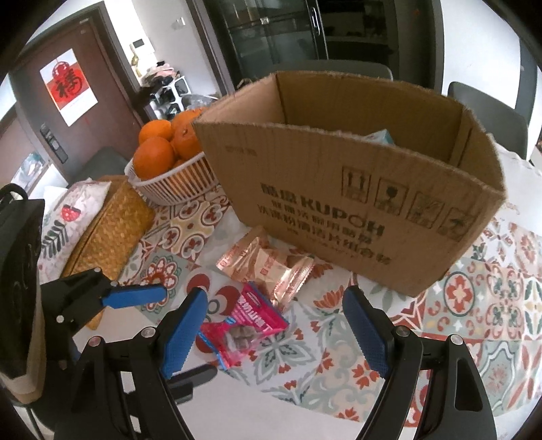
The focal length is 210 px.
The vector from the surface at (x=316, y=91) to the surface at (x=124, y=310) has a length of 39.5 centimeters.
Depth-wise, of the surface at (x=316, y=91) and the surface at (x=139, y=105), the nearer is the surface at (x=316, y=91).
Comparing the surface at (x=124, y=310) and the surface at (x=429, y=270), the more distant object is the surface at (x=124, y=310).
